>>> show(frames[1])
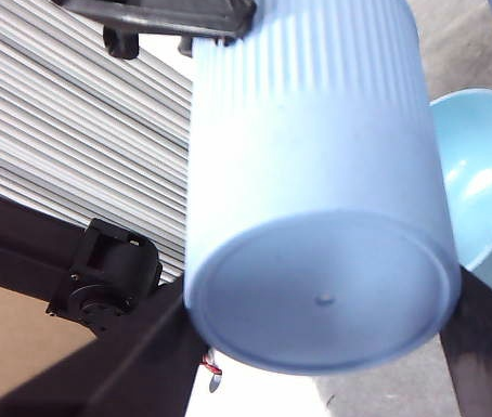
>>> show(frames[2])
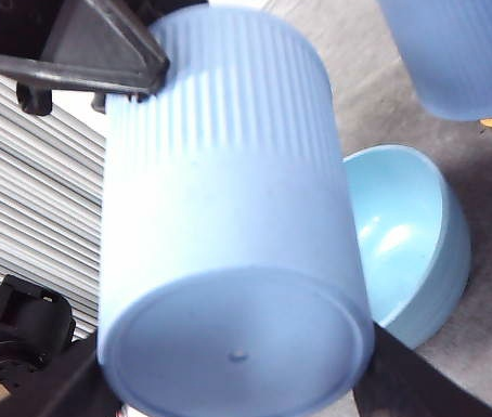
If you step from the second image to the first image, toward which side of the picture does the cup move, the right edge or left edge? Right edge
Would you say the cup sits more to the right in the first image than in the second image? Yes
